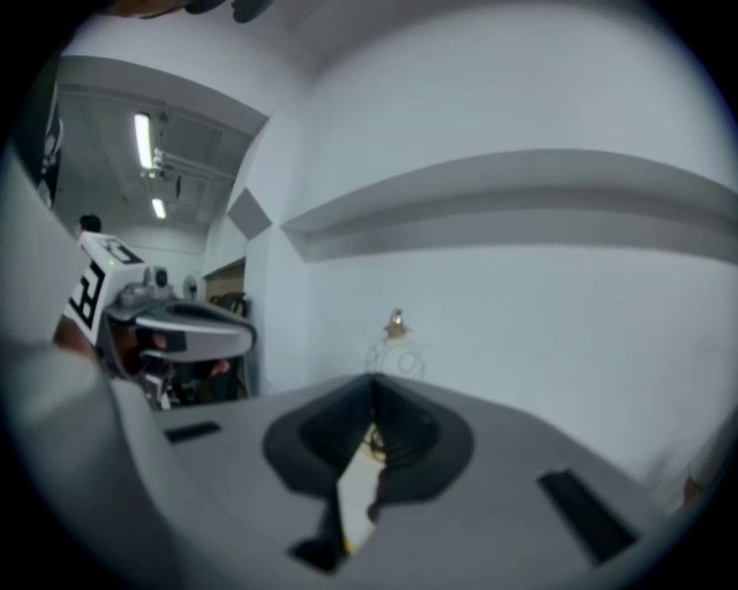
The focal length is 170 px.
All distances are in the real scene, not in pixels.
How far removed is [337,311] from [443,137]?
0.664 m

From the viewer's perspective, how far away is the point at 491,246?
0.390 metres

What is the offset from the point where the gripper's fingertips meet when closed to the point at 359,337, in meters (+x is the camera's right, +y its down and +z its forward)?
(-0.039, 0.123, 0.519)

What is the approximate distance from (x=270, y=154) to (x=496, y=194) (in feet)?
3.086

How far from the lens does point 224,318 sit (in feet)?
0.399

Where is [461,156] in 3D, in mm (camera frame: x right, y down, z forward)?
(188, -279, 285)

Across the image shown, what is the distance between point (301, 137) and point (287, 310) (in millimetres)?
906

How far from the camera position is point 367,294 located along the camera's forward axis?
2.008ft

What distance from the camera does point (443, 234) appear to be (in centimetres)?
46.5

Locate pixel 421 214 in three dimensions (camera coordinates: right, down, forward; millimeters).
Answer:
(155, -233, 505)

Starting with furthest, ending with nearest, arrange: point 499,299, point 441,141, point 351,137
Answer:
point 351,137 > point 499,299 > point 441,141

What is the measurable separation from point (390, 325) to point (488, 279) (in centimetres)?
27.9

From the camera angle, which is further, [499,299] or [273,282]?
[273,282]

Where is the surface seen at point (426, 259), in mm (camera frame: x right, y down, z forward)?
(160, -87, 494)

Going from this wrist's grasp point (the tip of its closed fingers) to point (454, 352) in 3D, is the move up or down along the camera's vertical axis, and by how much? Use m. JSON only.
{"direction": "down", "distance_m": 0.118}

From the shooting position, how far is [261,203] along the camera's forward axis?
640 mm

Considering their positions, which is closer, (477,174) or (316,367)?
(477,174)

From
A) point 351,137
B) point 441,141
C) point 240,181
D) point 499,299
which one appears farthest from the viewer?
point 240,181

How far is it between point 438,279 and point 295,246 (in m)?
0.674

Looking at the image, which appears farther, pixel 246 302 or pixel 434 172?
pixel 246 302

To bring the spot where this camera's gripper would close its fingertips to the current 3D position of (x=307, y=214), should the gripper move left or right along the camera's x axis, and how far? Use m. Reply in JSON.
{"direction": "left", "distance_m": 0.241}

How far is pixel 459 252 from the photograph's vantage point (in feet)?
1.440

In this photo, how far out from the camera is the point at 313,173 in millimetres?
587

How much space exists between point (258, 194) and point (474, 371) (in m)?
1.024

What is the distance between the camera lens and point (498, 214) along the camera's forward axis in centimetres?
37.6

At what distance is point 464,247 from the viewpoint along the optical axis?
432 millimetres

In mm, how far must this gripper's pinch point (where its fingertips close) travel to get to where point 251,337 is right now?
105
